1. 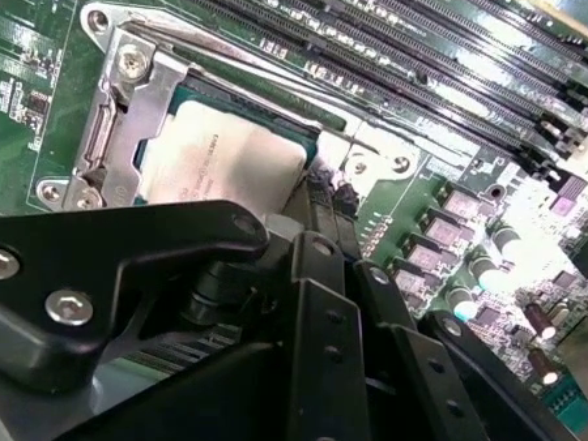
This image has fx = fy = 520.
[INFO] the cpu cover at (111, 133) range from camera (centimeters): 15
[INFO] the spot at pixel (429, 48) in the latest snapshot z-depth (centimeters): 14
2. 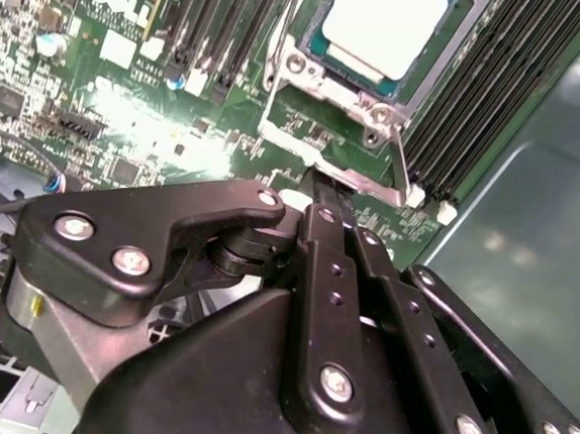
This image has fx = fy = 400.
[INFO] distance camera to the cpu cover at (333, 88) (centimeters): 18
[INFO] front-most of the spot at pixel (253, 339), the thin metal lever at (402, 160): spot at pixel (253, 339)
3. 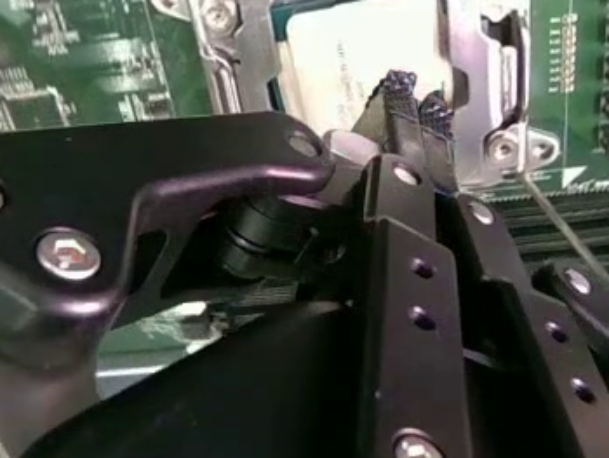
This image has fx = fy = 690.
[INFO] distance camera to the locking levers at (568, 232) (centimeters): 20
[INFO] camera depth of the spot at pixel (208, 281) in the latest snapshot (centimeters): 11
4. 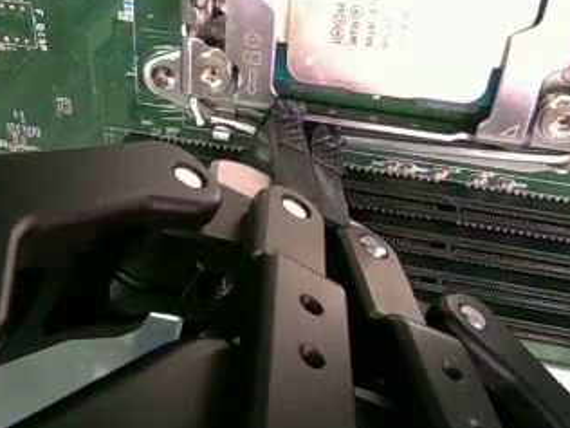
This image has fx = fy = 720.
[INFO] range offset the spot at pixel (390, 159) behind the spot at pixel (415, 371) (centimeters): 6
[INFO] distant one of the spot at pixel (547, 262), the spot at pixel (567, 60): spot at pixel (547, 262)
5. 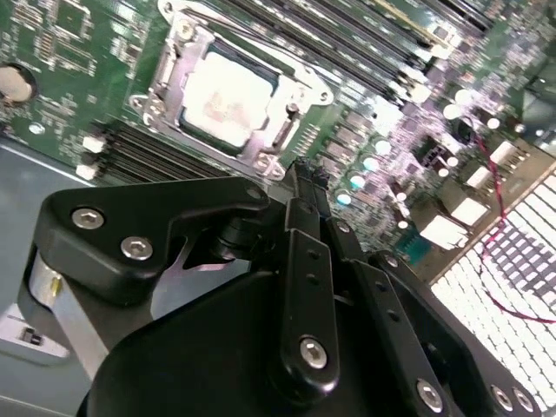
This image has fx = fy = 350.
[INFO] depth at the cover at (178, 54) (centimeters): 18
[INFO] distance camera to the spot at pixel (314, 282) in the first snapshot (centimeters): 10
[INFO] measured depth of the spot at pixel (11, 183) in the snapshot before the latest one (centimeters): 9
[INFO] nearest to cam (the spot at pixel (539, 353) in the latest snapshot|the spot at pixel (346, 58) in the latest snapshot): spot at pixel (539, 353) in the latest snapshot
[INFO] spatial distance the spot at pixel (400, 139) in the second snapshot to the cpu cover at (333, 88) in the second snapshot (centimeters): 4
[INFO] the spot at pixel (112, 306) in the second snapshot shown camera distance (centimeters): 7
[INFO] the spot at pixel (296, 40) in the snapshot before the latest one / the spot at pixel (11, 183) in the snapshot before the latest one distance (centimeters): 7
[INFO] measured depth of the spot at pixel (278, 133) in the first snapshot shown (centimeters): 15
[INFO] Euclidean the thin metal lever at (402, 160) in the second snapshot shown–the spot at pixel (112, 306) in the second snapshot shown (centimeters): 16
